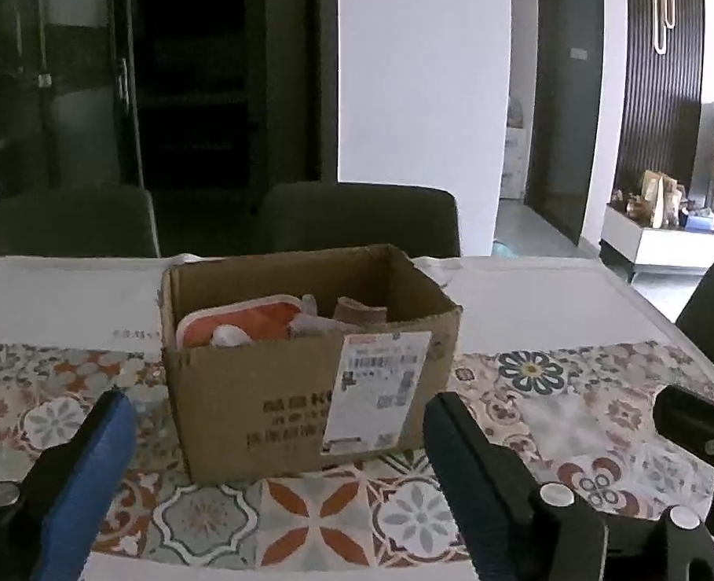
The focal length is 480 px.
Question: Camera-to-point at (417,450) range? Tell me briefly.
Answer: Roughly 45.5 cm from the viewpoint.

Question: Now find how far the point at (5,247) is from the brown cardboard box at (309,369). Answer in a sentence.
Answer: I'd say 80.8 cm.

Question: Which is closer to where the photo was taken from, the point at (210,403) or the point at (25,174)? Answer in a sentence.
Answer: I'd say the point at (210,403).

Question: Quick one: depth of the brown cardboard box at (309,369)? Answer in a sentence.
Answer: It's about 36.0 cm away.

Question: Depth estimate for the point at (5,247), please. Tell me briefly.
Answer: Maybe 78.7 cm.

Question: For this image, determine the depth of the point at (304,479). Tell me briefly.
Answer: Roughly 41.4 cm from the viewpoint.

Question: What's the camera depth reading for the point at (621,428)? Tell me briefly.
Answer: Maybe 48.2 cm.

